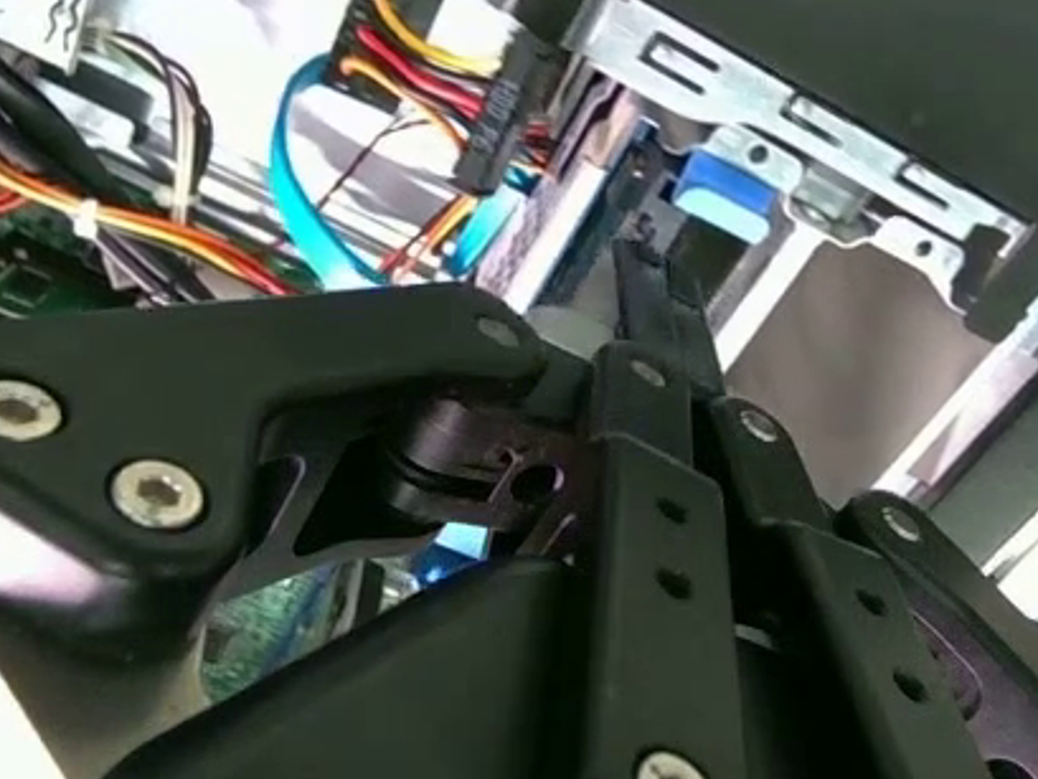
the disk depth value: 16.8cm.
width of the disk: 1.2cm.
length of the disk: 1.7cm.
